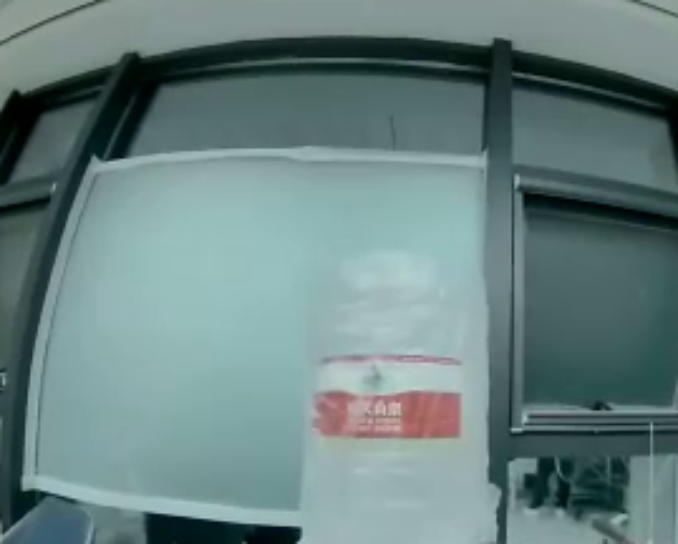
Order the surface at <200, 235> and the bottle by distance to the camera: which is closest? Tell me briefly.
Pretty sure it's the bottle.
